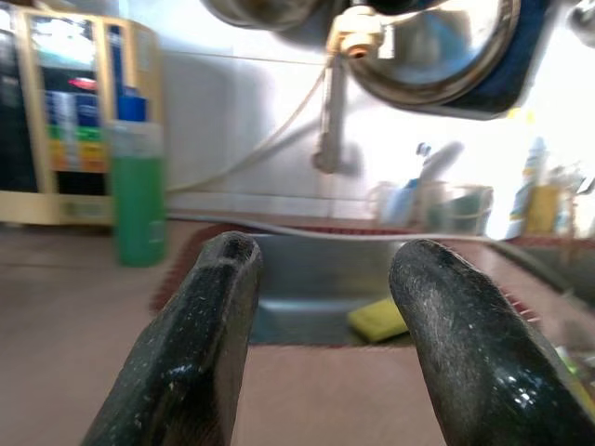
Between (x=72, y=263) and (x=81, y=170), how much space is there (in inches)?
4.98

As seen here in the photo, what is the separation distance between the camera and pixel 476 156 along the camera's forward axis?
0.711m

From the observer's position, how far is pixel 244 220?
644mm

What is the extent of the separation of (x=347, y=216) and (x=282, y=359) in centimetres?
44.9

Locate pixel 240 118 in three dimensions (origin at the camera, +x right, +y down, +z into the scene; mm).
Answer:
(-104, -182, 661)

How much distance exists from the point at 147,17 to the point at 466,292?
0.693 m

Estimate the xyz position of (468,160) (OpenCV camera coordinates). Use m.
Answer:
(0.324, -0.118, 0.720)

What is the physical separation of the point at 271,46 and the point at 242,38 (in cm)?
5.1

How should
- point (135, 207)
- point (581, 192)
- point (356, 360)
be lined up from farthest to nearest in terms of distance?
point (581, 192)
point (135, 207)
point (356, 360)

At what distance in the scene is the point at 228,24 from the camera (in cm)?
62.1

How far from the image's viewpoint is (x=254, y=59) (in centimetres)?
63.8

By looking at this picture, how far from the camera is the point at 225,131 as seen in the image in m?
0.665

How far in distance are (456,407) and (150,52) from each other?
0.568 meters

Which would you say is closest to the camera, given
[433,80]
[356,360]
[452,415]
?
[452,415]

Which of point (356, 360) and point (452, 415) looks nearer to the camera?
point (452, 415)

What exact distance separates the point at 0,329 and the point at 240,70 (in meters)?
0.499

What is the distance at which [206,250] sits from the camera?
92 mm

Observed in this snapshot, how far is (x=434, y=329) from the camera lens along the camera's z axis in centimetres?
7.8

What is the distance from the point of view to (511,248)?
2.181 ft

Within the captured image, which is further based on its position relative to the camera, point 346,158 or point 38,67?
point 346,158

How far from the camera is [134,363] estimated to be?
0.199 ft

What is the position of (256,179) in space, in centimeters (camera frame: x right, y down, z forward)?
(-8.0, -7.7, 69.5)
